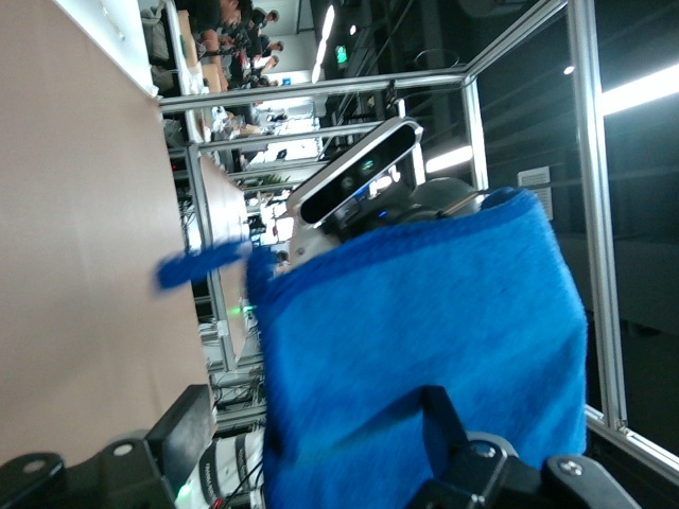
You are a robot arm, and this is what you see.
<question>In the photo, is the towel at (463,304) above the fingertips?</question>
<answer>Yes.</answer>
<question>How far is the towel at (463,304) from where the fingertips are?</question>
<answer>It's 72 mm.</answer>
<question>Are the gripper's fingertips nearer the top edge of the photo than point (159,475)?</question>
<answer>Yes.</answer>
